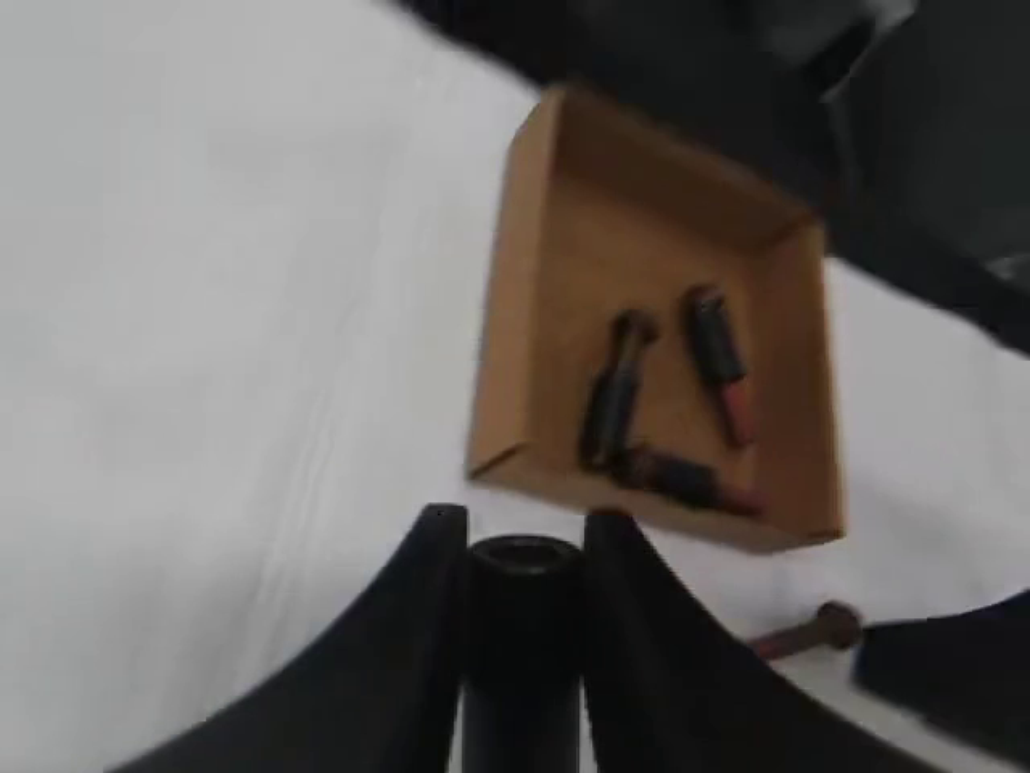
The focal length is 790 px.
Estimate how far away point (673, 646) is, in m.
0.08
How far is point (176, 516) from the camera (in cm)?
24.4
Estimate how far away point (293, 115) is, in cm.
31.1
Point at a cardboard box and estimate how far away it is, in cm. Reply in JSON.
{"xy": [507, 289], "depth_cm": 30.1}
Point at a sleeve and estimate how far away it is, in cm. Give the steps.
Location: (522, 644)
Endpoints: (468, 652), (582, 656)
Size in the image = √((582 - 468)² + (656 - 652)²) = 114 px
True size ≈ 1.5 cm
Distance from the camera = focal length × true size / size in the image = 790 × 1.5 / 114 = 10.4 cm
